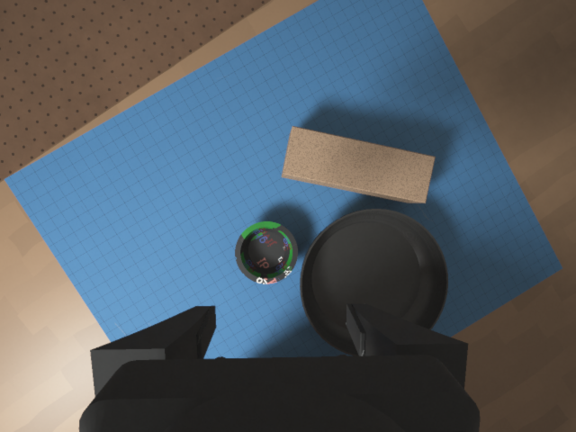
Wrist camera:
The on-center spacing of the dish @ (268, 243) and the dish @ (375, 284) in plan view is 9 cm.
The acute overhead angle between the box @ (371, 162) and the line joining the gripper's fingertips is 12 deg.
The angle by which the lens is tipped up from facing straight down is 4 deg.
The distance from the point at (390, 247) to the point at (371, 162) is 8 cm.
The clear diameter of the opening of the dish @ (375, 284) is 12 cm.
